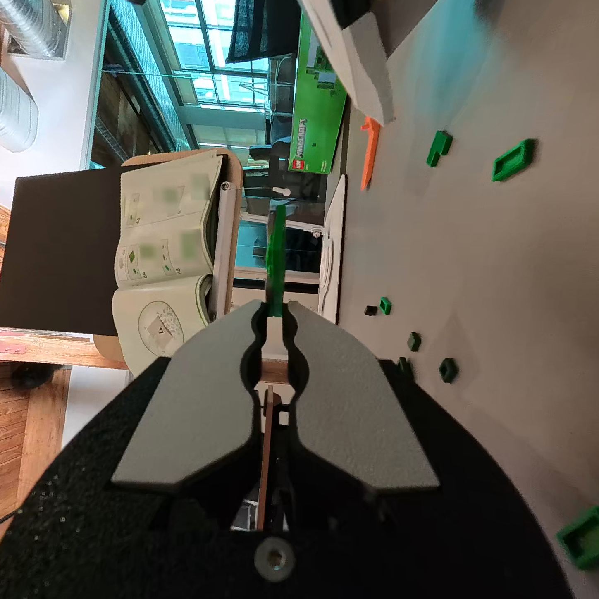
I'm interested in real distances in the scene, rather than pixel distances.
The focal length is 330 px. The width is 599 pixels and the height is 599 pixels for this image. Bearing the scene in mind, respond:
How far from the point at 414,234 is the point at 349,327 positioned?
0.534 feet

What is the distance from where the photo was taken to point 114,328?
50.3 centimetres

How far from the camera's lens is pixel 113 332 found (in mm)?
502

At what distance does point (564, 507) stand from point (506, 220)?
92mm

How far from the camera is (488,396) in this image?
0.125 meters

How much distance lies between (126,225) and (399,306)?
0.478 metres

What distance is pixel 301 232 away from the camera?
428.7 centimetres

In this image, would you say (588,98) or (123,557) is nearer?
(123,557)

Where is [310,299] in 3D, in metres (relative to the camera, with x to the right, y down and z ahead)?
(0.127, 0.030, 4.294)

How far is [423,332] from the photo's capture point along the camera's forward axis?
0.183 meters

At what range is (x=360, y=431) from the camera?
0.073 m

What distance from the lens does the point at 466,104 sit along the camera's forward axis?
0.171 m

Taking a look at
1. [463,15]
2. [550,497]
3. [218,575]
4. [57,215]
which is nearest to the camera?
[218,575]

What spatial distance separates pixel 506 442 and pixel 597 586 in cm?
4.0

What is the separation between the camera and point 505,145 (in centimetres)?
13.7

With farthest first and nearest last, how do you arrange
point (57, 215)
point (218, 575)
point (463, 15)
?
1. point (57, 215)
2. point (463, 15)
3. point (218, 575)

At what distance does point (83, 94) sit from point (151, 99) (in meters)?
2.455

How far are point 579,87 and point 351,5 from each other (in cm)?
10.5

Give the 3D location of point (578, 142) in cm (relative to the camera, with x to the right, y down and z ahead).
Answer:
(7.7, -4.3, 10.5)

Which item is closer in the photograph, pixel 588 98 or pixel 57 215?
pixel 588 98

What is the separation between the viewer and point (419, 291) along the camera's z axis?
0.195 meters

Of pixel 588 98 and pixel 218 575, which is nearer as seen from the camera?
pixel 218 575

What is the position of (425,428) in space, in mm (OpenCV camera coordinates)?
(28, 30, 75)
